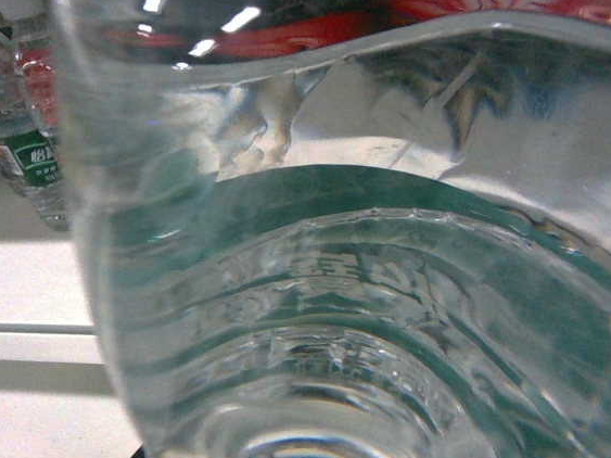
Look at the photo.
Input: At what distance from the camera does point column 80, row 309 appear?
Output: Approx. 38.1 centimeters.
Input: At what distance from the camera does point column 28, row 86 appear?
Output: Approx. 37.1 centimeters.
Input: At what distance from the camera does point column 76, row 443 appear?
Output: Approx. 54.8 centimeters.
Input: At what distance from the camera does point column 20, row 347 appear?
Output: Approx. 37.4 centimeters.
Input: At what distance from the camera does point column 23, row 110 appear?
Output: Approx. 38.2 centimeters.
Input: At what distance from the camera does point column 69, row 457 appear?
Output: Approx. 53.5 centimeters.
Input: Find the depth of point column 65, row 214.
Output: Approx. 45.1 centimeters.
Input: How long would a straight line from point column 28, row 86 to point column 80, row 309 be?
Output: Approx. 20.1 centimeters.
